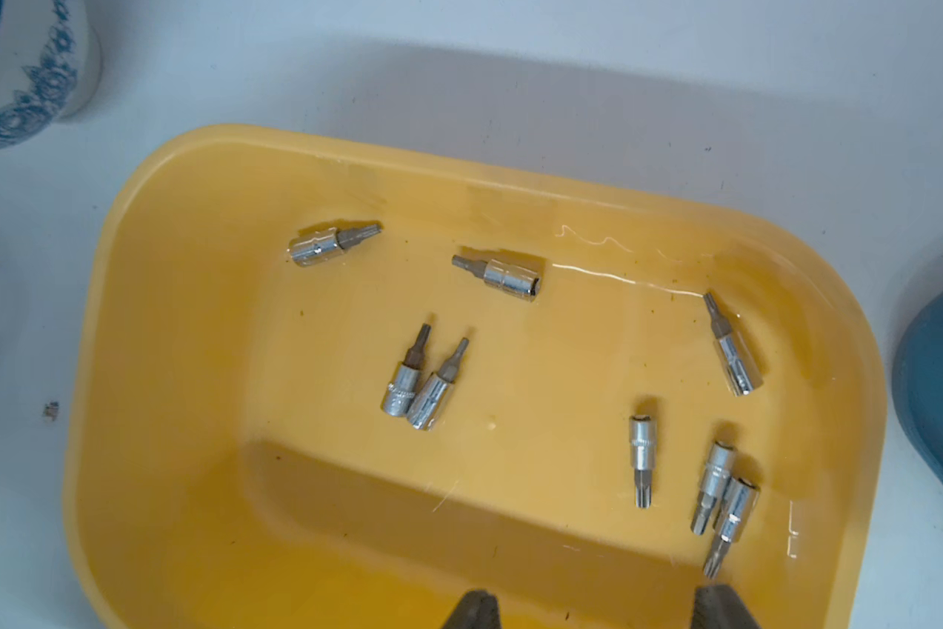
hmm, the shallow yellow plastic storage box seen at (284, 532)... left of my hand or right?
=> The answer is left.
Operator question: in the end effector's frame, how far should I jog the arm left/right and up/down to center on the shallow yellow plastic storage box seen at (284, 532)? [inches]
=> The gripper should go 4.7 in left and 3.4 in down.
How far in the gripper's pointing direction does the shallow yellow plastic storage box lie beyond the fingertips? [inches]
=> 3.6 in forward.
